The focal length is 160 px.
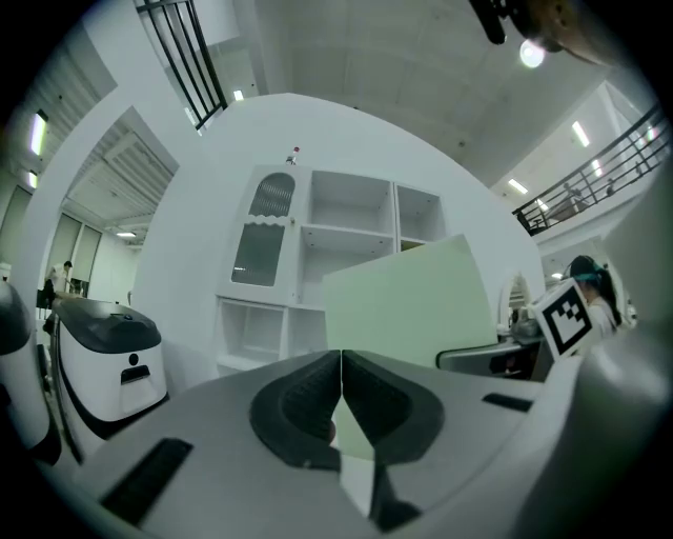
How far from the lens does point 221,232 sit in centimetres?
83.3

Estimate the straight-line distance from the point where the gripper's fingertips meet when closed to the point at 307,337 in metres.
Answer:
0.70

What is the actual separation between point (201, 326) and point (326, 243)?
0.85 m

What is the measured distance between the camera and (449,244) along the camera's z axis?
0.20m

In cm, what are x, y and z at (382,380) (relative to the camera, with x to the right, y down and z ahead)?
(2.1, 5.3, 6.5)

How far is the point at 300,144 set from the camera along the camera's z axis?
1034mm

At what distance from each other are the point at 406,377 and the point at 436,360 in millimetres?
144

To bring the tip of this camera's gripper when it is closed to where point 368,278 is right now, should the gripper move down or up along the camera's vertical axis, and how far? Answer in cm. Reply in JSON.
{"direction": "up", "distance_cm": 4.0}

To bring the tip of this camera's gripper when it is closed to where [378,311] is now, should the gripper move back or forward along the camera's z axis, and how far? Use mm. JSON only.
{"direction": "forward", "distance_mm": 105}

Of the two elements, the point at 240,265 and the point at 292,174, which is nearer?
the point at 240,265

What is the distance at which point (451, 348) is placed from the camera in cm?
15.8

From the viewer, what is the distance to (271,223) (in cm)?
59.2

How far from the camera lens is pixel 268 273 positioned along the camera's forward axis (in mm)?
554

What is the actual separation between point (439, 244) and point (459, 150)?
4395mm

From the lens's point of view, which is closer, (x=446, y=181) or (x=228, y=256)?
(x=228, y=256)

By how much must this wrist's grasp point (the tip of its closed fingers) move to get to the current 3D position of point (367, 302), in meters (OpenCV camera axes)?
(0.035, -0.005, 0.116)

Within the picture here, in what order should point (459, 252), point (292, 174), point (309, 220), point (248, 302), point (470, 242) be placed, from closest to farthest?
point (459, 252)
point (248, 302)
point (292, 174)
point (309, 220)
point (470, 242)

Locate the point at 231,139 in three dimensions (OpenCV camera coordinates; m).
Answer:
(-0.965, -1.187, 1.039)

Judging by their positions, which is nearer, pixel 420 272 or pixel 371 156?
pixel 420 272

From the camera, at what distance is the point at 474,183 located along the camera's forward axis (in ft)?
3.79

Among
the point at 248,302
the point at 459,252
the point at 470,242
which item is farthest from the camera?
the point at 470,242

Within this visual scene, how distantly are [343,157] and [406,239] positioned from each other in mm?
841

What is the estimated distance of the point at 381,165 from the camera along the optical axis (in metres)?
1.04

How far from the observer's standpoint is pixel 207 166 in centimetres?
94.8

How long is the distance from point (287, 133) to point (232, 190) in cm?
70.2

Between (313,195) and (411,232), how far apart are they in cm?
62.9

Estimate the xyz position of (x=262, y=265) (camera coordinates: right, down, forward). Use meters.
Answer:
(-0.282, -0.014, 0.560)
